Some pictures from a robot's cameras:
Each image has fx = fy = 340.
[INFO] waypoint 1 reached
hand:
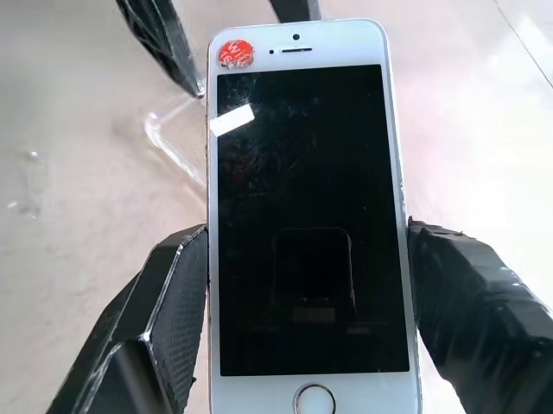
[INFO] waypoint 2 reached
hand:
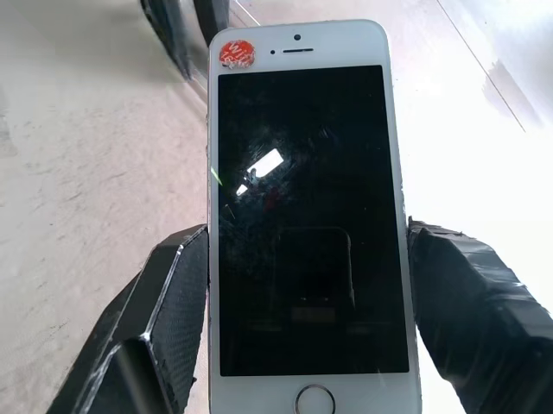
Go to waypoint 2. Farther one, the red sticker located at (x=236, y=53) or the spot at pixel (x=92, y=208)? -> The spot at pixel (x=92, y=208)
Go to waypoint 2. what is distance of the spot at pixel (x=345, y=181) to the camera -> Approx. 9.6 centimetres
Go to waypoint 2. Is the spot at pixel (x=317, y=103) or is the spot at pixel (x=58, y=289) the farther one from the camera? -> The spot at pixel (x=58, y=289)
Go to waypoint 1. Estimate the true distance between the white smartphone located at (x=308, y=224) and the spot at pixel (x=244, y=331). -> Approx. 3.3 centimetres
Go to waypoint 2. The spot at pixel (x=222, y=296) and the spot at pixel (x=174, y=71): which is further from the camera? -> The spot at pixel (x=174, y=71)
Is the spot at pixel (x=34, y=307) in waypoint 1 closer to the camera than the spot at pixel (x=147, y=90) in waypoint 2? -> Yes
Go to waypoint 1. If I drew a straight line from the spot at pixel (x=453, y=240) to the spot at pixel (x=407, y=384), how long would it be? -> Approx. 3.9 centimetres
